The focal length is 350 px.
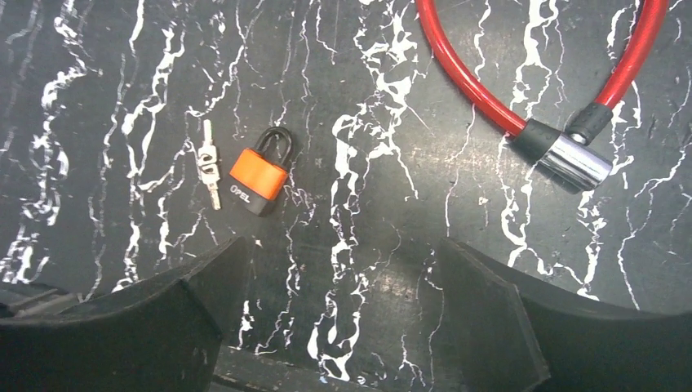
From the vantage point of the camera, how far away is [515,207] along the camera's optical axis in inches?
10.25

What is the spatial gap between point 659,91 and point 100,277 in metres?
0.494

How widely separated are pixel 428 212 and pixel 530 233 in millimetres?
75

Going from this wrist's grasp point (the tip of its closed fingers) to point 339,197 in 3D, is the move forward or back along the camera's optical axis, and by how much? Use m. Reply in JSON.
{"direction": "forward", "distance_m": 0.142}

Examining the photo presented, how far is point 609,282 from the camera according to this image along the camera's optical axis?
0.245 meters

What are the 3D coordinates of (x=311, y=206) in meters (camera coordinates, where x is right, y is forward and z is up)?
(-0.030, 0.297, -0.005)

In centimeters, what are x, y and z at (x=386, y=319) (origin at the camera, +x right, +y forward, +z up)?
(3.2, 28.1, -9.5)

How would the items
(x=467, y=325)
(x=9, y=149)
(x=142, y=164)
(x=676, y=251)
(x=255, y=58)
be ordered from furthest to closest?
(x=9, y=149)
(x=142, y=164)
(x=255, y=58)
(x=676, y=251)
(x=467, y=325)

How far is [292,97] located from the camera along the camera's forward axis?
0.302 metres

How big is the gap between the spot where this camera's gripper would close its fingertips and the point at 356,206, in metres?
0.140

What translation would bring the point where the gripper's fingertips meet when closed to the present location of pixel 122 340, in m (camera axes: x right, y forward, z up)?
(-0.041, -0.082, -0.008)

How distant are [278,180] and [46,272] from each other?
28.3 cm

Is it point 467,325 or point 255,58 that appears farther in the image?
point 255,58

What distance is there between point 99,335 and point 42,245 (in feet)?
1.345

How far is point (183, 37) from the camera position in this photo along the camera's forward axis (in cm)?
32.9

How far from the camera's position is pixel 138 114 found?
339mm

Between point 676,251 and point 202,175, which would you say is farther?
point 202,175

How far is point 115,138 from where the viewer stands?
0.345 metres

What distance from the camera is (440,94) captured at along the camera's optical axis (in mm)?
274

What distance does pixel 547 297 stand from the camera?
0.080 metres

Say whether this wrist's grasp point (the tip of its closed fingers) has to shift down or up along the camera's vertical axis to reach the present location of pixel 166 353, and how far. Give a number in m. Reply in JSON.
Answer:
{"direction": "down", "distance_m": 0.018}

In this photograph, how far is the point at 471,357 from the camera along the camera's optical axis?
0.113m

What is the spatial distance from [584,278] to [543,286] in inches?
7.79

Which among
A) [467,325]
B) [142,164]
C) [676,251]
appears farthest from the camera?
[142,164]

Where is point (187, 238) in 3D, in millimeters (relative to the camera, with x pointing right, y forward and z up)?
(-146, 324, -36)

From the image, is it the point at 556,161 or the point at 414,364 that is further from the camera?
the point at 414,364

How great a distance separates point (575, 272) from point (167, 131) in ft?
1.183
